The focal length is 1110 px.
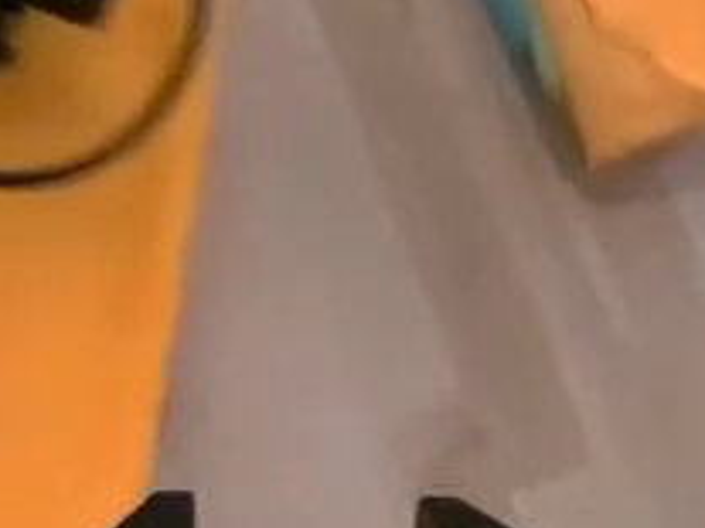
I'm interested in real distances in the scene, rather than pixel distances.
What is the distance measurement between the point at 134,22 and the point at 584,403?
0.28m

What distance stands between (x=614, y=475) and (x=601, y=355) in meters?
0.06

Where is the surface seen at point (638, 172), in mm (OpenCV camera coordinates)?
(141, -45, 587)

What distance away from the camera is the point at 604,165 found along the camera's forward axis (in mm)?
555

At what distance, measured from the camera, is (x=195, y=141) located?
530 millimetres

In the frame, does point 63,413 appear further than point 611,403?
No

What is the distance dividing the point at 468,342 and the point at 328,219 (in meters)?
0.09

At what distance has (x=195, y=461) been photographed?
473 mm

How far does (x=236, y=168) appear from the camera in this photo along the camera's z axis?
536mm

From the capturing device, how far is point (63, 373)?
0.47 m

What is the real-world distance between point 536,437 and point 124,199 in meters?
0.22

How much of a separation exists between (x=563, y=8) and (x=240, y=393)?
0.23m

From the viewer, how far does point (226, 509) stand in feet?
1.53

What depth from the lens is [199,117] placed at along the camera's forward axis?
1.757 feet

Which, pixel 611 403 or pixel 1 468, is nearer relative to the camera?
pixel 1 468

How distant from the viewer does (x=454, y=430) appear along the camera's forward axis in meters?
0.51

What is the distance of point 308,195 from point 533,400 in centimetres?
14.2

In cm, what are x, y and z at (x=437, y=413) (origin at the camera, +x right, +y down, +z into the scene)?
(3.7, 6.8, 50.8)

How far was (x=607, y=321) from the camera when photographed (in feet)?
1.79

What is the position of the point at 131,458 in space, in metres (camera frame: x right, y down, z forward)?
(-0.095, 0.083, 0.465)
